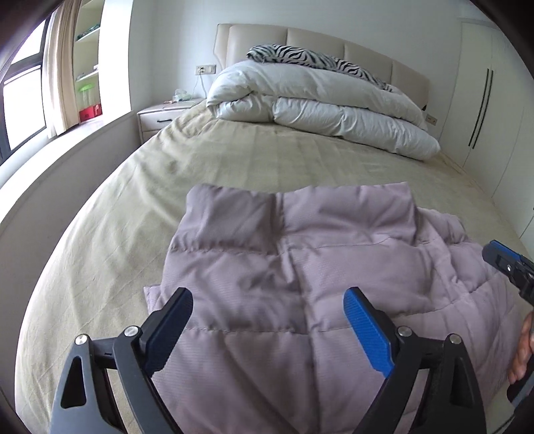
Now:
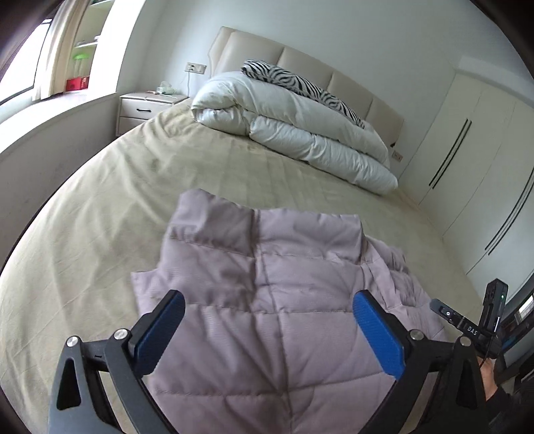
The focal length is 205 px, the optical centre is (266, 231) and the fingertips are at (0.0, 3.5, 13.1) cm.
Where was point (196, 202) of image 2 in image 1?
[200, 199]
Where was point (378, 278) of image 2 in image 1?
[438, 263]
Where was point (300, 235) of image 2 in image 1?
[336, 219]
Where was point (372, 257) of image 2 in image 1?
[429, 236]
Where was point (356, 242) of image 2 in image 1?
[409, 217]
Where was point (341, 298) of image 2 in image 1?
[400, 295]
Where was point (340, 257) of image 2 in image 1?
[392, 238]
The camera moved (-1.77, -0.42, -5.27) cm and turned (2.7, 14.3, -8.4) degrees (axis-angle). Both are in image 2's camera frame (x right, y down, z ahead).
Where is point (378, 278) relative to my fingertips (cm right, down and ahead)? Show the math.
Match in image 1: (438, 263)
Lens distortion: too large to triangulate
Depth by eye ≈ 26.0 cm
Right of the camera ≈ 16.3 cm
Down from the camera ≈ 6.9 cm
Offset = (right, down, depth) − fingertips = (16.3, 6.9, 26.0) − (0.0, 3.5, 13.1) = (16.3, 3.4, 12.9) cm
Between the fingers? no
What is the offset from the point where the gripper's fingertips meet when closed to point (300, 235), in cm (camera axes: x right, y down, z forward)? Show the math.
Match in image 1: (336, 219)
Lens distortion: too large to triangulate
Depth by eye ≈ 25.8 cm
Right of the camera = (x − centre x) × depth ÷ focal length = (300 − 266) × 25.8 ÷ 205 = 4.3 cm
Down from the camera = (y − centre y) × depth ÷ focal length = (235 − 231) × 25.8 ÷ 205 = 0.5 cm
Offset = (right, down, depth) − fingertips = (4.3, 0.5, 25.8) − (0.0, 3.5, 13.1) = (4.3, -3.0, 12.7) cm
Between the fingers? no
